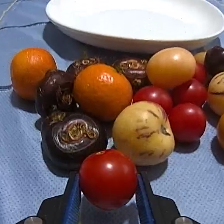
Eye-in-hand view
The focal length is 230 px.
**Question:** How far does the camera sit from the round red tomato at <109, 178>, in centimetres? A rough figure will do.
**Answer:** 11 cm

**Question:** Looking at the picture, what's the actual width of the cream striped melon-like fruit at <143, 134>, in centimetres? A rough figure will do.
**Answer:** 4 cm

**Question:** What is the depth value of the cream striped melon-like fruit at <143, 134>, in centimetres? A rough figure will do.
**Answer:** 13 cm

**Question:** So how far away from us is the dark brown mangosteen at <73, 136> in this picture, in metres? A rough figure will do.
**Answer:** 0.15 m

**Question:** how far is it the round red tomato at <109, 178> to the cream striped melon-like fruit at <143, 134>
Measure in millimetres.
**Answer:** 39 mm

